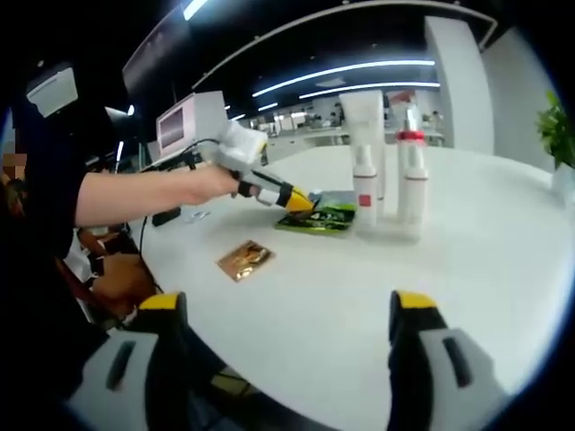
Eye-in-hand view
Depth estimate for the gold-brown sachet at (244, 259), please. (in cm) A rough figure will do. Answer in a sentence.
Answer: The gold-brown sachet at (244, 259) has a depth from the camera of 24cm.
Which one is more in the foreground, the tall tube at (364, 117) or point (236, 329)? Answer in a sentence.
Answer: Between point (236, 329) and the tall tube at (364, 117), the nearer to the camera turns out to be point (236, 329).
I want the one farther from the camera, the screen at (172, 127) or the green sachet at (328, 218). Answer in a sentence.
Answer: Between the screen at (172, 127) and the green sachet at (328, 218), the one lying at greater depth is the screen.
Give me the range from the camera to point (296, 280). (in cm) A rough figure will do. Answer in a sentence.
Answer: Looking through the camera, point (296, 280) is about 19cm away.
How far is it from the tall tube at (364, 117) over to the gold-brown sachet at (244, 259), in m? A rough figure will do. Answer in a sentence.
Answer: In the real scene, the tall tube at (364, 117) and the gold-brown sachet at (244, 259) are separated by 0.25m, point to point.
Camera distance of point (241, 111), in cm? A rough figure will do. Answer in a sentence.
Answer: From where the picture was taken, point (241, 111) is about 456cm away.
